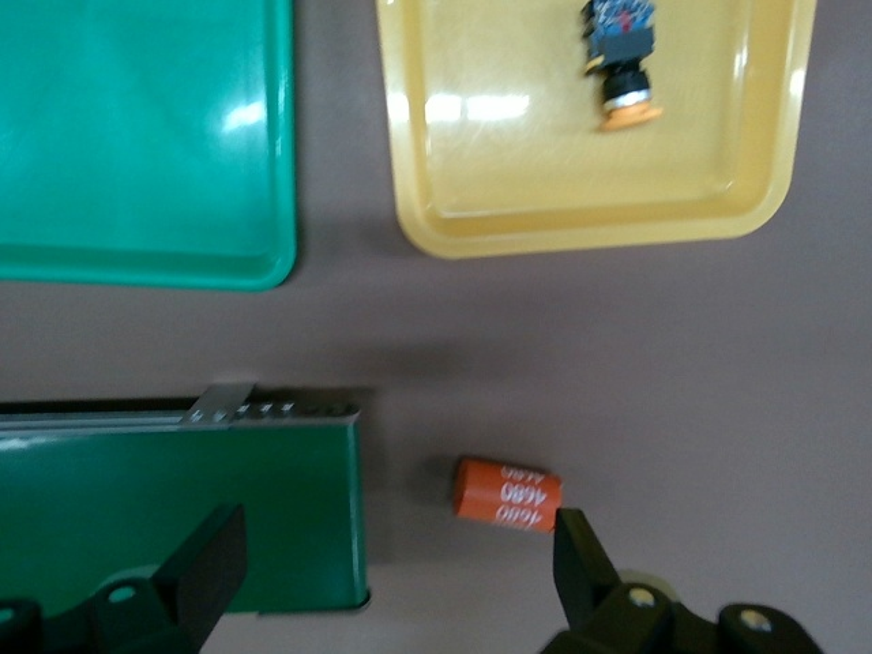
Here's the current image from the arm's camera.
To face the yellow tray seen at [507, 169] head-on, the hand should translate 6.0 cm to the right and 14.6 cm up.
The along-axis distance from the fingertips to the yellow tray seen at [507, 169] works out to 22.0 cm.
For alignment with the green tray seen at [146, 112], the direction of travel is left.
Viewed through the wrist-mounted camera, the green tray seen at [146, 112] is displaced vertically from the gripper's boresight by 18.0 cm up.
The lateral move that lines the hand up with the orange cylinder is 5.7 cm to the right.
